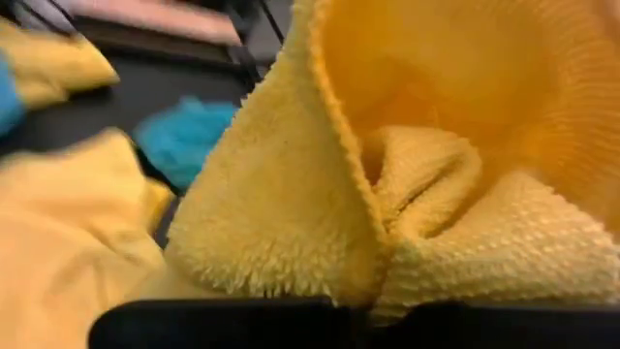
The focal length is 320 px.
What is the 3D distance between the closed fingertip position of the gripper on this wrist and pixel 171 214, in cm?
33.8

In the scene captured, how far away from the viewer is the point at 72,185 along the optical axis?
308 mm

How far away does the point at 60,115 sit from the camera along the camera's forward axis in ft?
1.27

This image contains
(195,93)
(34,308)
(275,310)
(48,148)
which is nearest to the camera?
(275,310)

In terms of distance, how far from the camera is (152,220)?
1.153 feet

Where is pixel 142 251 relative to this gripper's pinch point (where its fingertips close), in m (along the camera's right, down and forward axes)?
(-0.168, 0.051, 0.183)

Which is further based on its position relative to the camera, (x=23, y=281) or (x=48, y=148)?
(x=48, y=148)

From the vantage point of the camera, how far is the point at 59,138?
14.67 inches

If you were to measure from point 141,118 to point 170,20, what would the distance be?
25.2 cm

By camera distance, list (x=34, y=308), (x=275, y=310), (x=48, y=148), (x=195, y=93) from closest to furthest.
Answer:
(x=275, y=310) → (x=34, y=308) → (x=48, y=148) → (x=195, y=93)

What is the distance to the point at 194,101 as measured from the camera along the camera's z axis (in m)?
0.51

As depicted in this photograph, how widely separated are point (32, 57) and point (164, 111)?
0.16 meters

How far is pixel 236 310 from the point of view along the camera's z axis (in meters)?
0.04

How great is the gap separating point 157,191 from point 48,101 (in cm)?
18.6

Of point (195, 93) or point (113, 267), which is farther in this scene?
point (195, 93)

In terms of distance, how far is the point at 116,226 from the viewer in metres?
0.31

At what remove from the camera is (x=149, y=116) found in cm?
45.4

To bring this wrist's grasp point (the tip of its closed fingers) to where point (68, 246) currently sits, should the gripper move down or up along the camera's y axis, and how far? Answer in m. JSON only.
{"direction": "down", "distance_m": 0.043}

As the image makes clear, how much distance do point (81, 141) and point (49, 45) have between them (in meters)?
0.12

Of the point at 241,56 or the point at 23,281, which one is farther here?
the point at 241,56

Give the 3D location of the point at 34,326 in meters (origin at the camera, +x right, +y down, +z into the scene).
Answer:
(-0.222, 0.119, 0.250)

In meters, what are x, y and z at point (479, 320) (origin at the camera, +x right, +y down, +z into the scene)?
(0.020, 0.017, 0.037)

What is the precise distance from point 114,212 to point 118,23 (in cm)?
36.0

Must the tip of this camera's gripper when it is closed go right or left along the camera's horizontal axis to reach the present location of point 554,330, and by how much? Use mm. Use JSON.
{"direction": "right", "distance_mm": 18}

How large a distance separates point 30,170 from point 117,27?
1.021 feet

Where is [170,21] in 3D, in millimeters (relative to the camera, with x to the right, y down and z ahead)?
(-265, -289, 582)

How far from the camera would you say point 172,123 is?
16.35 inches
